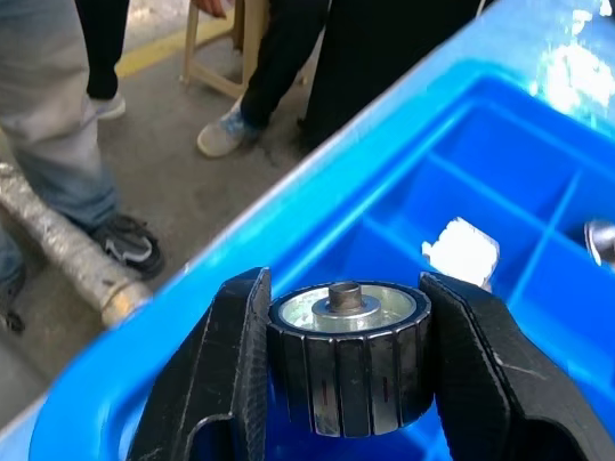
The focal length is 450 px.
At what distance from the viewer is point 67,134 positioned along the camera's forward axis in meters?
0.733

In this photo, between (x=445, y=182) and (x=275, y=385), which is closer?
(x=275, y=385)

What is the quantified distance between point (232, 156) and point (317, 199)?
3.763 ft

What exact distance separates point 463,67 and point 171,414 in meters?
0.189

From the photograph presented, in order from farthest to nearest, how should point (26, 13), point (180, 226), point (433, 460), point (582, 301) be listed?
point (180, 226) > point (26, 13) > point (582, 301) > point (433, 460)

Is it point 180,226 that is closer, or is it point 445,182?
point 445,182

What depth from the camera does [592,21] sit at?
1.381 feet

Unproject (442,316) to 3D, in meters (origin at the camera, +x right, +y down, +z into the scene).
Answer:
(0.026, 0.017, 0.086)

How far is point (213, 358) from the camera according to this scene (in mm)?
67

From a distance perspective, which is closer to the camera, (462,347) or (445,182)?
(462,347)

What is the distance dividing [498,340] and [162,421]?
0.169ft

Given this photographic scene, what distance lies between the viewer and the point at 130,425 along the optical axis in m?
0.095

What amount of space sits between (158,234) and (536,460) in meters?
1.055

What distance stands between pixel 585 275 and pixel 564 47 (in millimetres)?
292

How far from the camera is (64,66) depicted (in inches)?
24.93

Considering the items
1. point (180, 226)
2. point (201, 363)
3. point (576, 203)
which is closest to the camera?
point (201, 363)

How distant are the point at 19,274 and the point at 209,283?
0.974m

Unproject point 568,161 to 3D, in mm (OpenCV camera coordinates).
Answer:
(110, -29, 189)

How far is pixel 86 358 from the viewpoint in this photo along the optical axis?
94mm

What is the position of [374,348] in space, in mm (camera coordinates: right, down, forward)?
(12, 20, 76)

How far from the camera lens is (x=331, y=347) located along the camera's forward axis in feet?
0.252

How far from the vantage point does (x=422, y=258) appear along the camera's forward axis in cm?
14.5

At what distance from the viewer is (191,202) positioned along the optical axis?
3.675 feet
